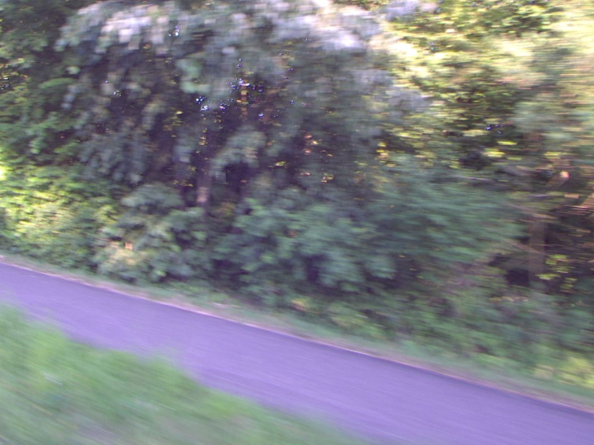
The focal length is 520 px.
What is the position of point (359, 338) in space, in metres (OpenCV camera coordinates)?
(0.85, 1.55, 7.31)

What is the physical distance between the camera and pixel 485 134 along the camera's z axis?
9.34m

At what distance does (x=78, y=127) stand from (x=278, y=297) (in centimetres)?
470

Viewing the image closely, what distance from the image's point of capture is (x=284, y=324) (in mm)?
6942

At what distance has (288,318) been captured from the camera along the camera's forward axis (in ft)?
24.7

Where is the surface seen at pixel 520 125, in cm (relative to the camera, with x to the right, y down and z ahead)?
(259, -110, 650)

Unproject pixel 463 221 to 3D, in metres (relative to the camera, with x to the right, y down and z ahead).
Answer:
(1.92, -0.01, 6.35)

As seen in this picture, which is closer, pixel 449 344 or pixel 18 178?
pixel 449 344

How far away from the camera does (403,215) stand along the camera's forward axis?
7.64 meters

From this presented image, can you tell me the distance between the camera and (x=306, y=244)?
6998 mm

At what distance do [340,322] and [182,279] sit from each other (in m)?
3.71

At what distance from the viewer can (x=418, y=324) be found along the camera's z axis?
717 cm

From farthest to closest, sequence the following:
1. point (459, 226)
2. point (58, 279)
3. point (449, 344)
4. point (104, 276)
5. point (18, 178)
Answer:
point (18, 178)
point (104, 276)
point (58, 279)
point (449, 344)
point (459, 226)

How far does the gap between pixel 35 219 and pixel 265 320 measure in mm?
5938

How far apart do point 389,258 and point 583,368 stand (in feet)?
8.10

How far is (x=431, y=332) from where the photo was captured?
707 centimetres

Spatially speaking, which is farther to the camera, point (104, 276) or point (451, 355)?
point (104, 276)

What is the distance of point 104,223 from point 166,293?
2.75m

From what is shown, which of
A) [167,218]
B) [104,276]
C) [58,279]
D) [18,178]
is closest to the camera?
[58,279]

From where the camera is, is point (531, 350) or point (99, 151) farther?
point (99, 151)

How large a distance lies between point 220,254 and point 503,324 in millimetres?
4313

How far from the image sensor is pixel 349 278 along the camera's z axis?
6999mm

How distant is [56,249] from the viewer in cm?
940
